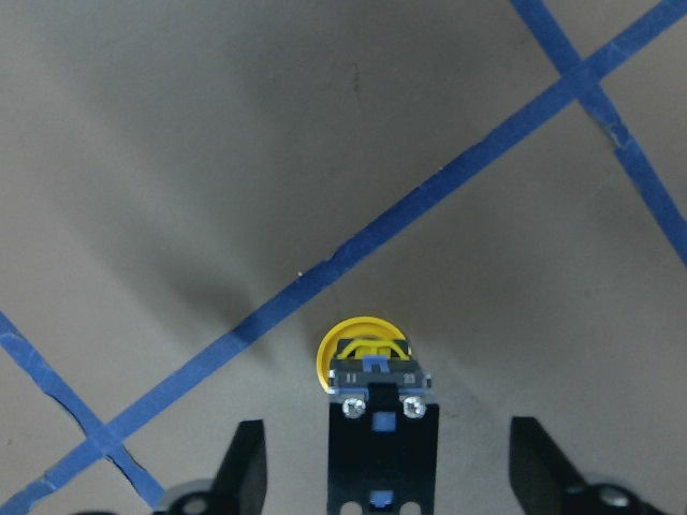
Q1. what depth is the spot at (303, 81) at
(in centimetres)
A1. The spot at (303, 81) sits about 18.5 cm away.

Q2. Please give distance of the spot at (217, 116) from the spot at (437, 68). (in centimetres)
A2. The distance is about 8.3 cm.

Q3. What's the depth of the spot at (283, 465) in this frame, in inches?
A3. Roughly 8.4 in from the viewpoint.

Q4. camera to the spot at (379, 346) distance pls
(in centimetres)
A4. 17.5 cm.

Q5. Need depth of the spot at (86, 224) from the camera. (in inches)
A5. Roughly 7.6 in.

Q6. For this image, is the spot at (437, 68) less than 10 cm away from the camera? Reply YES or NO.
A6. NO

